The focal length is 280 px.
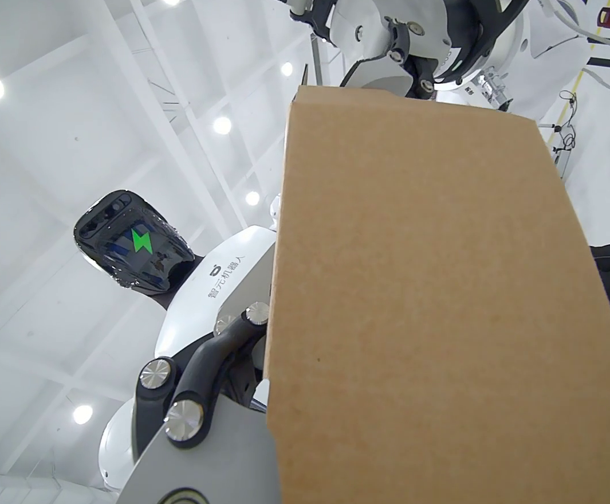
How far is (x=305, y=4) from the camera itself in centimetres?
15.8

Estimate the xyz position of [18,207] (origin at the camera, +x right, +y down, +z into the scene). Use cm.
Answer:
(-326.4, -49.0, 286.6)

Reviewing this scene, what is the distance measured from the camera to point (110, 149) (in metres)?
3.218

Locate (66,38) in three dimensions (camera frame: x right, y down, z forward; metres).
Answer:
(-2.573, -2.277, 2.528)

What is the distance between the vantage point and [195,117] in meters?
3.669

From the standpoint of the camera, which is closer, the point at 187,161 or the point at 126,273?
the point at 126,273

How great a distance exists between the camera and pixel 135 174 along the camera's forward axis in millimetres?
3489

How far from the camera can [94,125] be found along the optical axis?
302.6 cm

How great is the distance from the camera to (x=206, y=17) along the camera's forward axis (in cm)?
328.8

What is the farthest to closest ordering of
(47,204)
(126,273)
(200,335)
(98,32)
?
(47,204) > (98,32) > (126,273) > (200,335)

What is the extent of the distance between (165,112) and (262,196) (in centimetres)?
205.9

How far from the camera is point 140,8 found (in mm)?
2773

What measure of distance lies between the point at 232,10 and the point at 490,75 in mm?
4754

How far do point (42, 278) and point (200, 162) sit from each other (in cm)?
246.7

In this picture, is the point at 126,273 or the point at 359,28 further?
the point at 126,273

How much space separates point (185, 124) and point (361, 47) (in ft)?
13.810

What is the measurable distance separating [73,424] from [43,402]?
62.3 cm

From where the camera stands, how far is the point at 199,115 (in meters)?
3.721

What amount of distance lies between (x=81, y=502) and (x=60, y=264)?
399.5cm

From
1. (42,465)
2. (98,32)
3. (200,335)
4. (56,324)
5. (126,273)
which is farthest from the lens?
(42,465)

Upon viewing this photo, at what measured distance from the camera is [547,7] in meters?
0.171

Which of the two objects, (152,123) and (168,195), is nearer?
(152,123)

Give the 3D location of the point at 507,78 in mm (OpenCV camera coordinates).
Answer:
(153, -131, 189)
